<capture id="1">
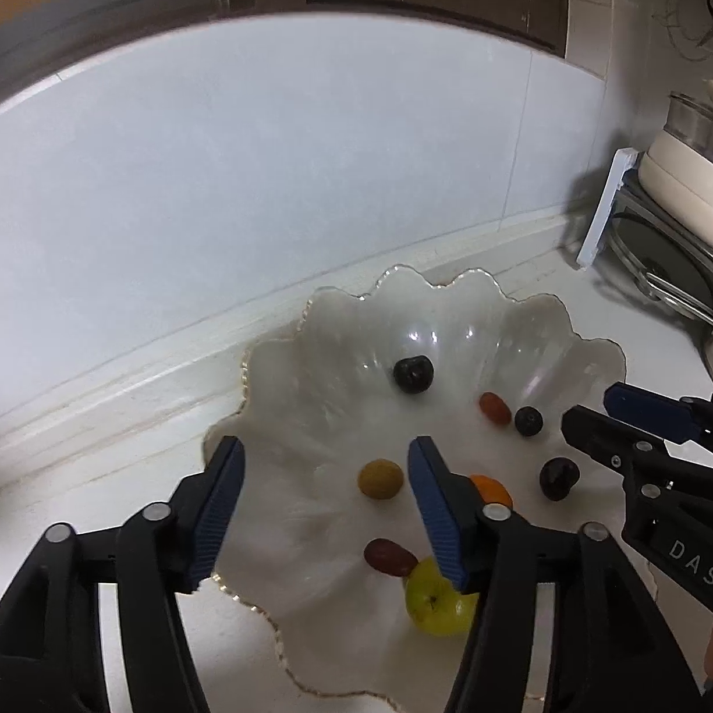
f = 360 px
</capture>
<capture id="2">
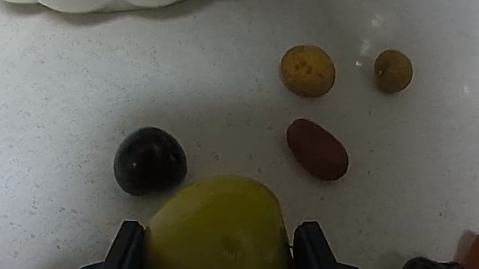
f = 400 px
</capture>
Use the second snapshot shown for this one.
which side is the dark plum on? left
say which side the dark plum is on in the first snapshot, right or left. right
